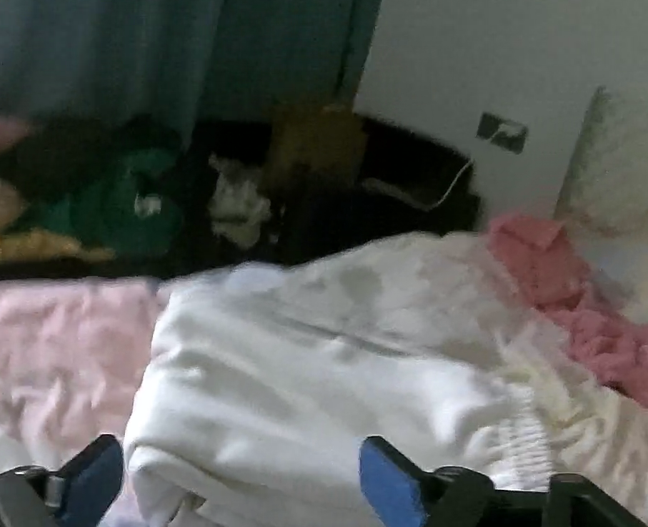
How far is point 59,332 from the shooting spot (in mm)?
481

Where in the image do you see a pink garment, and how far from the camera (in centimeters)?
(616, 319), 95.2 centimeters

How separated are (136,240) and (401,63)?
1125 mm

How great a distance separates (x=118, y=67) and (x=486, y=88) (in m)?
1.108

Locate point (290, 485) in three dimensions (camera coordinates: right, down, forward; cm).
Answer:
(-2.2, 16.0, 36.2)

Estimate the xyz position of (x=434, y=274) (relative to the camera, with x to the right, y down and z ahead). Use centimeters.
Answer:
(17.1, 1.6, 81.6)

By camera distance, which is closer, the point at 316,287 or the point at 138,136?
the point at 316,287

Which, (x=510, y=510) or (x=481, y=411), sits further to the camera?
(x=481, y=411)

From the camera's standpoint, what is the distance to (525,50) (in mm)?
1493

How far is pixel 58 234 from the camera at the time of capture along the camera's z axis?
1.047m

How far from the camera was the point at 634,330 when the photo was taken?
91.5 centimetres

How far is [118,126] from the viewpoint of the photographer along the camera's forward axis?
135.1cm

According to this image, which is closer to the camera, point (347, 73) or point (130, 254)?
point (130, 254)

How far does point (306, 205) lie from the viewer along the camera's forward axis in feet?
4.465

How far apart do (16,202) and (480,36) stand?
1433 millimetres

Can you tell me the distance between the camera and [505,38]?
60.02 inches

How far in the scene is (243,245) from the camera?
51.78 inches

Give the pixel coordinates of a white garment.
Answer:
[310,390]

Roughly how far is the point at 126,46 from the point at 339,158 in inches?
27.52
